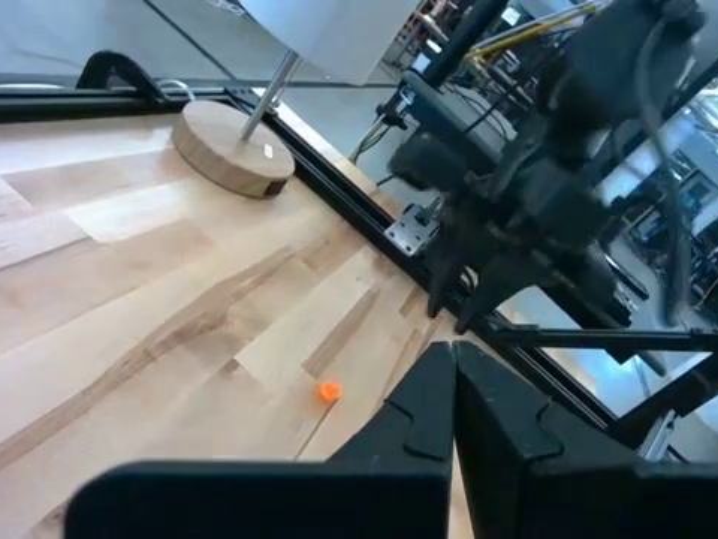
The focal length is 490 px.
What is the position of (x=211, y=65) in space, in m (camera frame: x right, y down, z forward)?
(-0.830, -1.164, 2.860)

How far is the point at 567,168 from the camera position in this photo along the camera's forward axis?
0.320 m

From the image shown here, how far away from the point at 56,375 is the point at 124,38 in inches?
104.43

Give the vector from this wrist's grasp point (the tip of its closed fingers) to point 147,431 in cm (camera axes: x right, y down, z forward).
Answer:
(-15.1, 8.0, 20.3)

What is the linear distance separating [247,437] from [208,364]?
0.064m

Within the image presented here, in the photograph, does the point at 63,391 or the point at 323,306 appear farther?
the point at 323,306

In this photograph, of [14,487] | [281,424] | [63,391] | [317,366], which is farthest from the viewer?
[317,366]

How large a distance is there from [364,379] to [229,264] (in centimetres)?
16.6

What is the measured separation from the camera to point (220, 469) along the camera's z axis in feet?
0.119

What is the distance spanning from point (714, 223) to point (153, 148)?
521.5cm

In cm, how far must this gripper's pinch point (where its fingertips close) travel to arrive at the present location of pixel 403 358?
42.2

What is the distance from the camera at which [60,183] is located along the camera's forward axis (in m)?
0.418

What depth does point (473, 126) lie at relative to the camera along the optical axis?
91.7 cm

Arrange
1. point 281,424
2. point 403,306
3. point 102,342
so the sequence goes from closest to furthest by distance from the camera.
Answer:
1. point 102,342
2. point 281,424
3. point 403,306

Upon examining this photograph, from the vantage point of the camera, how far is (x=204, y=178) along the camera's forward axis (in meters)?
0.542

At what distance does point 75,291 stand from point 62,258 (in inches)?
1.22

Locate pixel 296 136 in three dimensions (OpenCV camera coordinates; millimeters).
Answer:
(-89, -195, 729)

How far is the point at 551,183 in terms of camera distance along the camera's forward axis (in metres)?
0.292

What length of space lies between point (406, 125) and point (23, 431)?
36.74 inches

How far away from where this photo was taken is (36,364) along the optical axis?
304 mm

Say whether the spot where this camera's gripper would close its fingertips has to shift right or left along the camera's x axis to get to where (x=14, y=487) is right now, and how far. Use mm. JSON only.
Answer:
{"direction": "left", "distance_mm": 191}

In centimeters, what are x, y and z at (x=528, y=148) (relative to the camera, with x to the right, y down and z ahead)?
(11.7, -8.2, 32.2)

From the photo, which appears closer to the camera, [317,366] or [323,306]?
[317,366]

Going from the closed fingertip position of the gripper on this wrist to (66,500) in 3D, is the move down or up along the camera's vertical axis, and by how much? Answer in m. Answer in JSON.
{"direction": "down", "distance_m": 0.099}

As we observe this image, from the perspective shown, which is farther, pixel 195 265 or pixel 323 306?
pixel 323 306

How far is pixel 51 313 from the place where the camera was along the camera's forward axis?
333 millimetres

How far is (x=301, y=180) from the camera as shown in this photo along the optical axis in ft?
2.216
